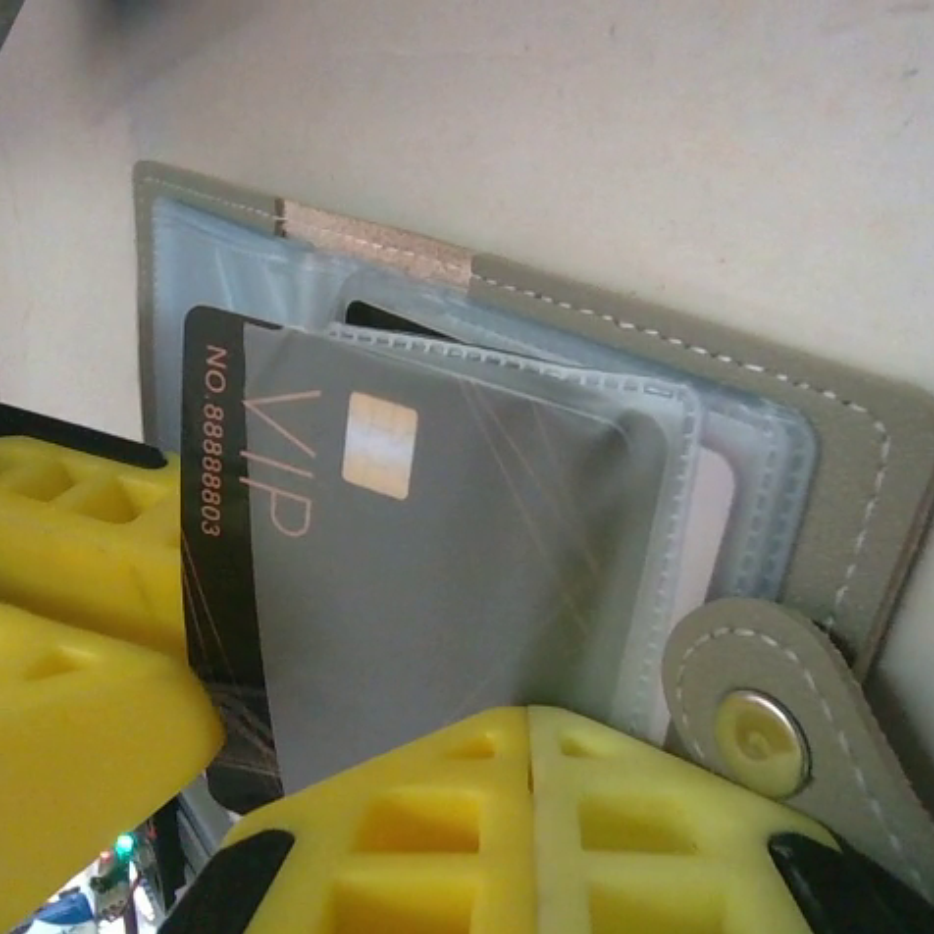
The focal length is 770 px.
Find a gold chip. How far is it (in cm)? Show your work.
Pixel: (379, 450)
Opposite edges: (372, 491), (385, 400)
Span in the image = √((385 - 372)² + (491 - 400)²) = 92 px
Actual span ≈ 1.1 cm
Depth = focal length · actual span / span in the image = 770 · 1.1 / 92 = 9.2 cm
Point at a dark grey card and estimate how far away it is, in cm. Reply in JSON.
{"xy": [389, 589], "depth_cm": 9.5}
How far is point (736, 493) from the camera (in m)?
0.071
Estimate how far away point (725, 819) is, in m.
0.066
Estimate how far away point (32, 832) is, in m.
0.085
